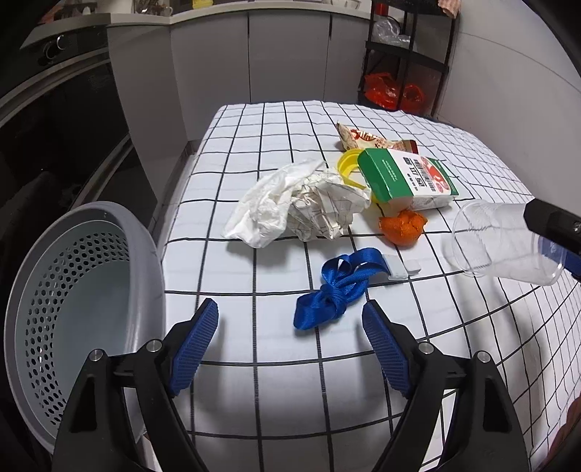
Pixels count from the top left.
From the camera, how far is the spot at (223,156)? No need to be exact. I'd estimate 25 centimetres.
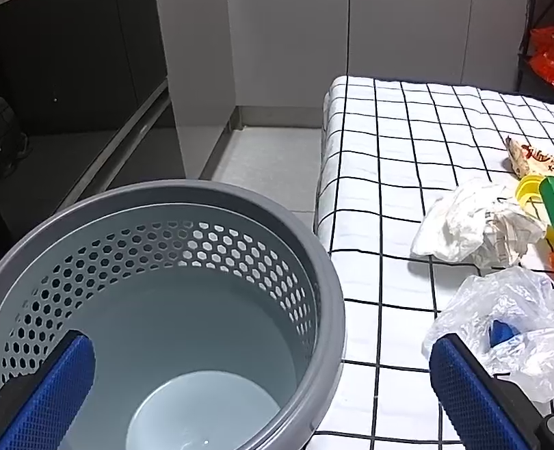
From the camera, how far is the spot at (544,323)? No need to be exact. I'd estimate 21 centimetres.
